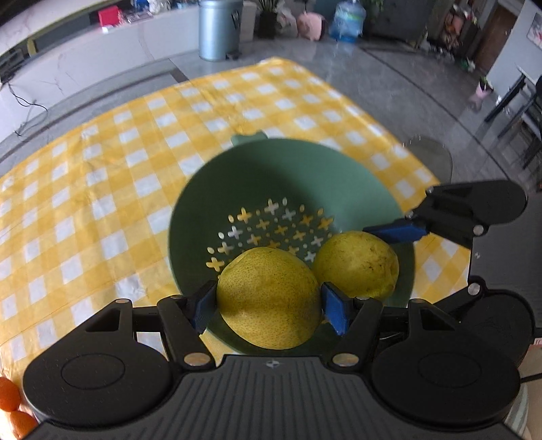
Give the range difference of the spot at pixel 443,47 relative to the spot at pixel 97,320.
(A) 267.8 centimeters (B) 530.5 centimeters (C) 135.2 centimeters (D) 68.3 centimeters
(A)
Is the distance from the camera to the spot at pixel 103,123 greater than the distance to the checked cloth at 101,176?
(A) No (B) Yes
(B)
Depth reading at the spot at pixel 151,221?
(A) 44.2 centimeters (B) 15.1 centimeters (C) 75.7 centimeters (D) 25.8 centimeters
(D)
